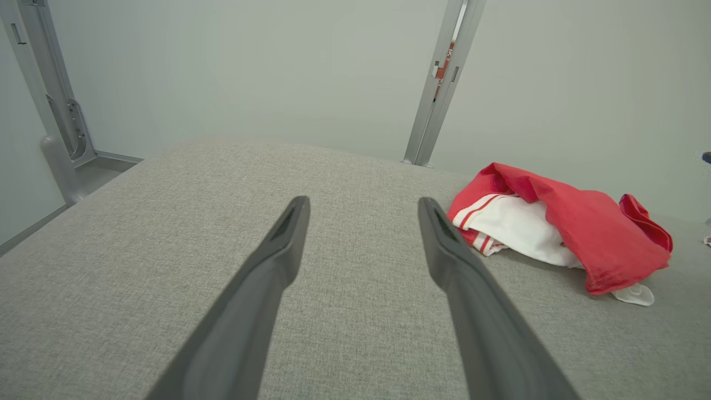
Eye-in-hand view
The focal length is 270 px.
Query: Depth reading at the spot at pixel [420, 333]?
Options: 0.30 m | 0.20 m | 0.13 m
Result: 0.20 m
Query: Is the spot at pixel [359, 169] more distant from the camera than 0.2 m?
Options: No | Yes
Result: Yes
Query: Which of the spot at pixel [105, 342] and the spot at pixel [394, 208] is the camera farther from?
Options: the spot at pixel [394, 208] | the spot at pixel [105, 342]
Result: the spot at pixel [394, 208]
Query: In this picture, how far from the camera is the spot at pixel [343, 323]?
Options: 0.34 m | 0.20 m
Result: 0.20 m
